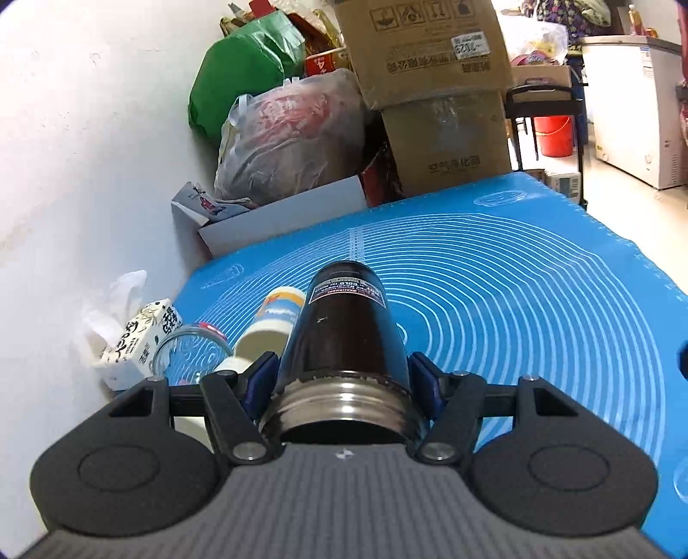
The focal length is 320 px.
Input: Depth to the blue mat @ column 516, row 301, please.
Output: 10.6in
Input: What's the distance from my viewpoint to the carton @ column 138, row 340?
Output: 13.1in
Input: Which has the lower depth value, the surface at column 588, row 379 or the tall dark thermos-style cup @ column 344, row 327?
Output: The tall dark thermos-style cup @ column 344, row 327
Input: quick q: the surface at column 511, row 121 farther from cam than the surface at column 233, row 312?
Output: Yes
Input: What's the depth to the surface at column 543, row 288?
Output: 10.5in
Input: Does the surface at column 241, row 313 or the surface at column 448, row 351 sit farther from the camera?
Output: The surface at column 241, row 313
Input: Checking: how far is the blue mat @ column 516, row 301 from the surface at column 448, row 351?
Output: 3.3in
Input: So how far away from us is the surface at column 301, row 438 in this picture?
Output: 3.3in
